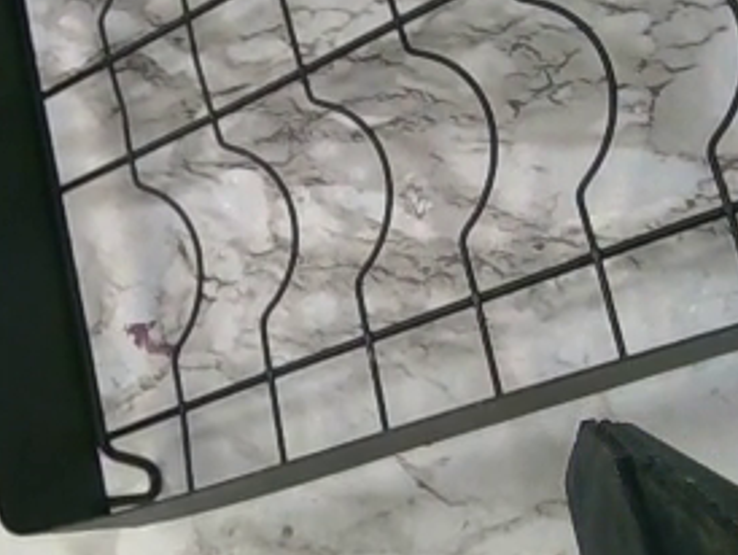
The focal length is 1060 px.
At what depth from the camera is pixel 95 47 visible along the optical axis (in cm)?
40.7

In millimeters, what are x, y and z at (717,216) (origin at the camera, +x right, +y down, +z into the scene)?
(90, -16, 279)

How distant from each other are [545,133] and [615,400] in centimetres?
8.3

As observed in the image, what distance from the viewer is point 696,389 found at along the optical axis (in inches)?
11.62

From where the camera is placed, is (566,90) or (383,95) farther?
(383,95)

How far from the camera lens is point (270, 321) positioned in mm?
358

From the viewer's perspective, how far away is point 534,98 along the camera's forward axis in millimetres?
327

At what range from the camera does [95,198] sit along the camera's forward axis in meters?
0.40

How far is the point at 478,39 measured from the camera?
338 millimetres

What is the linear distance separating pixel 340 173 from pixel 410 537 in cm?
12.0

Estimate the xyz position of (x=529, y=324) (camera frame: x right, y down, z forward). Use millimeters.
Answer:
(48, 14, 318)

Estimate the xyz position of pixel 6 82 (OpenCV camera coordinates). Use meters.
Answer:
(-0.128, -0.069, 0.367)

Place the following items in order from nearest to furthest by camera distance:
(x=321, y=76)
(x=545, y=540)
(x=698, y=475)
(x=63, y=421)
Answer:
(x=698, y=475) → (x=545, y=540) → (x=63, y=421) → (x=321, y=76)

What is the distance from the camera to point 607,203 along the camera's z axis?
1.027 feet

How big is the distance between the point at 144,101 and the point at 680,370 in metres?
0.22

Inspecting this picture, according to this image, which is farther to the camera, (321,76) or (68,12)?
(68,12)

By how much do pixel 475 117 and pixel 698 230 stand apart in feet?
0.26

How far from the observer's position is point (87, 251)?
15.63 inches

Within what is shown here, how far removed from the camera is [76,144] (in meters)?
0.41

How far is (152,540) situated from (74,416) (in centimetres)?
5.9

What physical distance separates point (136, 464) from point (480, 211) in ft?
0.48

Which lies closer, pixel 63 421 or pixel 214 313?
pixel 63 421

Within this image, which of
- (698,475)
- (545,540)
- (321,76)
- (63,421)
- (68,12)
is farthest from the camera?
(68,12)
